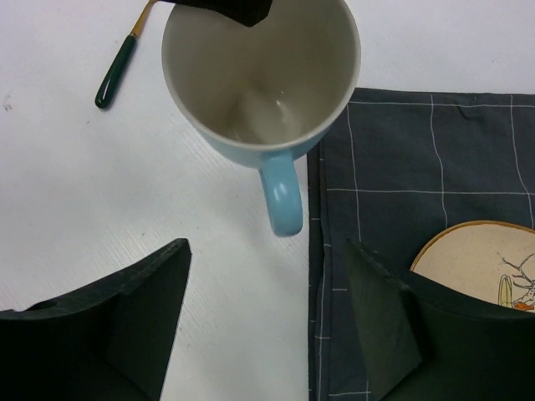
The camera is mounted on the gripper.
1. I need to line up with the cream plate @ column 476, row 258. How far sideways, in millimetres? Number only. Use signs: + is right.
+205
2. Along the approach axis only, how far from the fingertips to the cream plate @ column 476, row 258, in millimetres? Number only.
84
